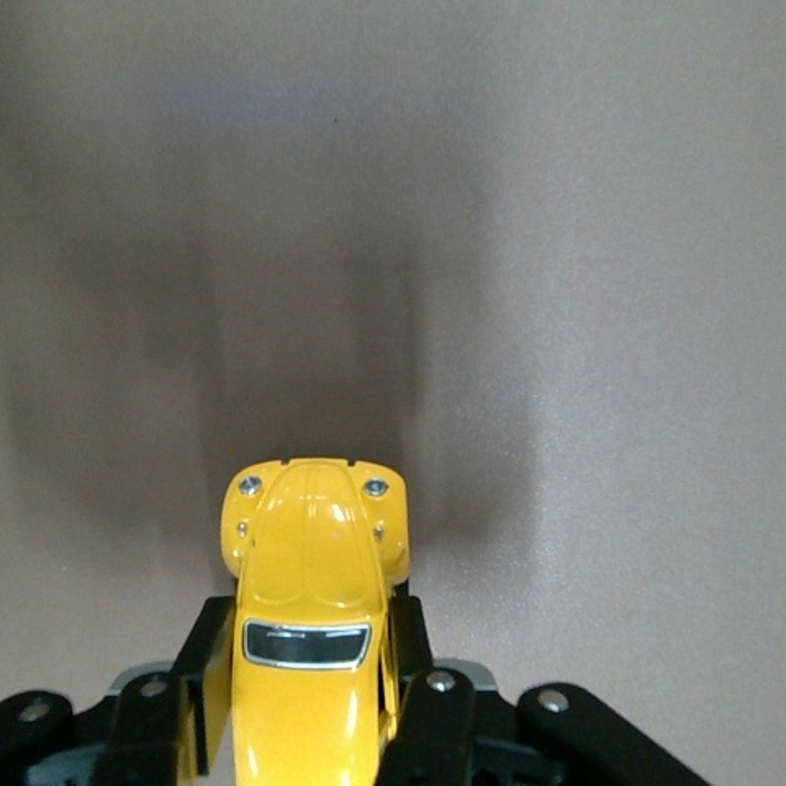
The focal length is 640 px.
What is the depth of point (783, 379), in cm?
15.8
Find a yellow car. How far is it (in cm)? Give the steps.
Location: (313, 528)
Endpoints: (236, 622), (385, 622)
Apparent size = 385 - 236 = 149 px
Physical size ≈ 3.3 cm
Depth = focal length · physical size / apparent size = 640 · 3.3 / 149 = 14.2 cm
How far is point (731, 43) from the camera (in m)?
0.148
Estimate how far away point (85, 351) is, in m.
0.169
